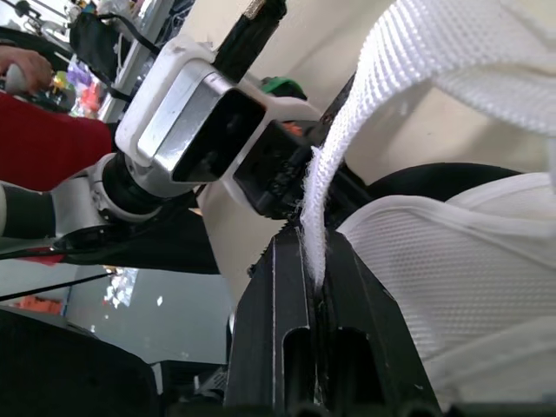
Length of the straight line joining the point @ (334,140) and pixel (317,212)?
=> roughly 0.016 m
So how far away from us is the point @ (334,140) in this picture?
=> roughly 0.069 m
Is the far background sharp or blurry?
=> Somewhat blurry
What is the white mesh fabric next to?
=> The white mesh fabric is next to the black gripper.
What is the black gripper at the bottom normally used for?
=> Grasping and holding objects
